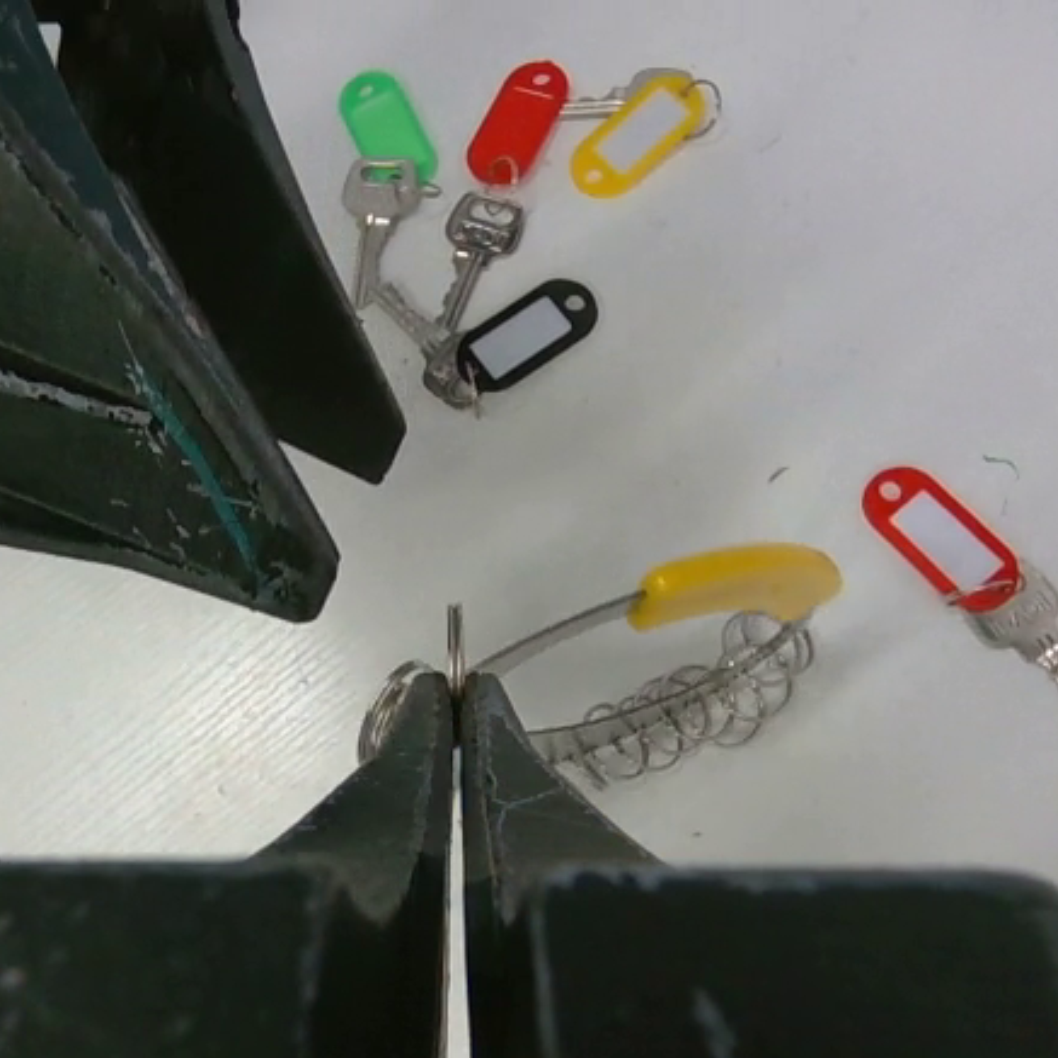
If a vertical crop line were drawn between the green key @ (383, 122) and the black tag @ (555, 315), which side, left or right, should you keep to retain the black tag @ (555, 315)? right
In the camera's view, should the gripper head left or right to get from the green key @ (383, 122) to the black tag @ (555, 315)? right
